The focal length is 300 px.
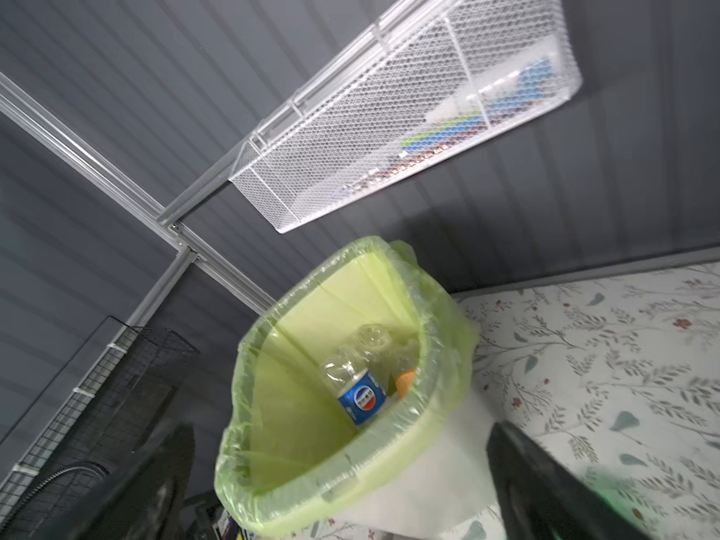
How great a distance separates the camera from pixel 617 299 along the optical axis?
46.7 centimetres

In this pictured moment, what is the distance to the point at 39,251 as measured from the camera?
0.548 meters

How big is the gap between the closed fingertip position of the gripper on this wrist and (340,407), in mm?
422

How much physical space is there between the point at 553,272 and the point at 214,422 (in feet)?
2.710

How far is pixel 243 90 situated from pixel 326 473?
476 millimetres

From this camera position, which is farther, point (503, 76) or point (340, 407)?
point (340, 407)

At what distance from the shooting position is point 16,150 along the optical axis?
0.546 metres

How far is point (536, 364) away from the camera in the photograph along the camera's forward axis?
480 mm

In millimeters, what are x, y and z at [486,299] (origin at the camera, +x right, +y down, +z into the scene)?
(239, 52, 597)

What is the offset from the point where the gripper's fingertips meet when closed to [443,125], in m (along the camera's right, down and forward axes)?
(0.094, -0.192, 0.229)

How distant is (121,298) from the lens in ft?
2.101

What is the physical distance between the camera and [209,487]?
72.0cm

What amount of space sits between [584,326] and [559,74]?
36.1cm

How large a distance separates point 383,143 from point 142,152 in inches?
20.85

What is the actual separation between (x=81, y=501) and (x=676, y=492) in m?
0.498

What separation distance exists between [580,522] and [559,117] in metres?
0.432

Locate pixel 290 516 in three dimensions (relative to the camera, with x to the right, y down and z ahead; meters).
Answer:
(-0.054, 0.175, 0.230)

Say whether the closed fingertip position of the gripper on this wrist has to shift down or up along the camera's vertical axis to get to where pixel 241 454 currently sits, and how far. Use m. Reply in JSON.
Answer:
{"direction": "down", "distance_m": 0.123}

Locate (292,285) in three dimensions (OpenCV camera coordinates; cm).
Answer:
(-19.3, 3.8, 83.4)

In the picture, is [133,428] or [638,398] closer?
[638,398]

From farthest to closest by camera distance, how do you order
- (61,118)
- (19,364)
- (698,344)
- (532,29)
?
1. (61,118)
2. (19,364)
3. (698,344)
4. (532,29)

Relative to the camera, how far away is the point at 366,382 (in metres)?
0.431

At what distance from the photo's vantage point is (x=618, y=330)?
1.461 feet

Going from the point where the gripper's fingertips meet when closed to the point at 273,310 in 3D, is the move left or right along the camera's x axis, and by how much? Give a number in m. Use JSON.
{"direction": "left", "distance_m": 0.120}

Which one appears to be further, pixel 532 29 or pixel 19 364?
pixel 19 364

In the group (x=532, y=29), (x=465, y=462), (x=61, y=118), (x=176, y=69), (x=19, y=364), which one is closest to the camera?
(x=532, y=29)

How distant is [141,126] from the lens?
542 millimetres
